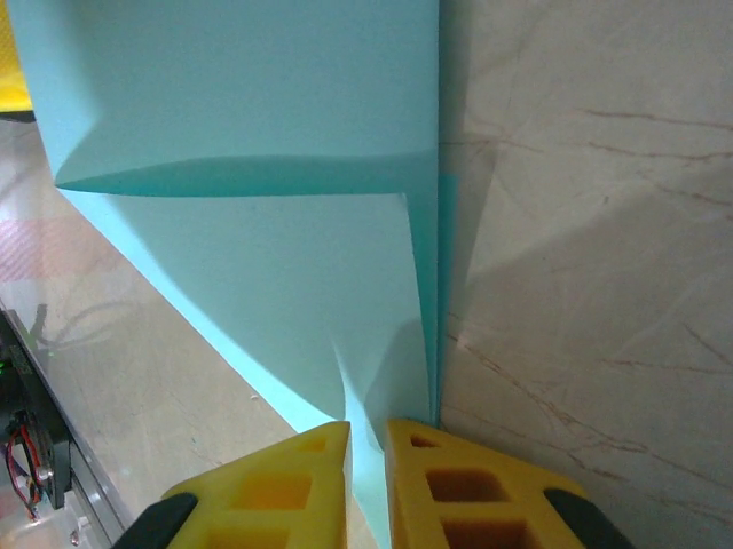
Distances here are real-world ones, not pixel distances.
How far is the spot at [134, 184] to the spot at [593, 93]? Around 89 mm.
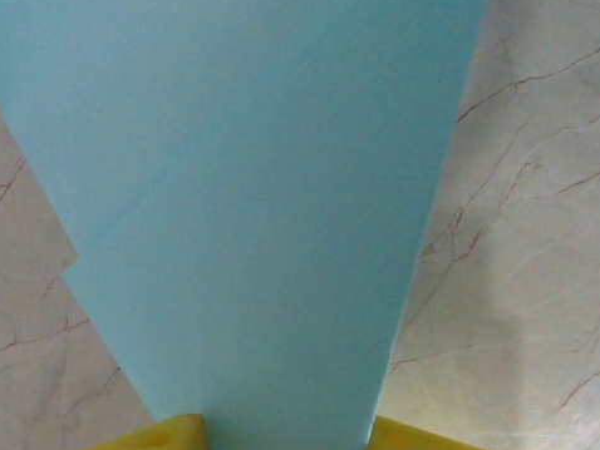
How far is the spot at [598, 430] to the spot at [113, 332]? Around 105 mm.
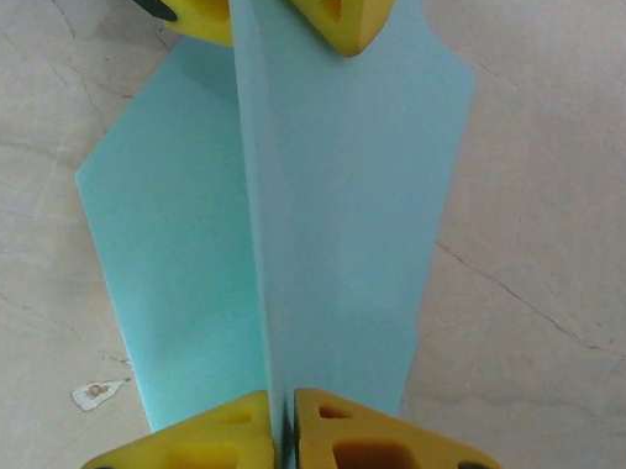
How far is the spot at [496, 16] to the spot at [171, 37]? Around 133 mm.
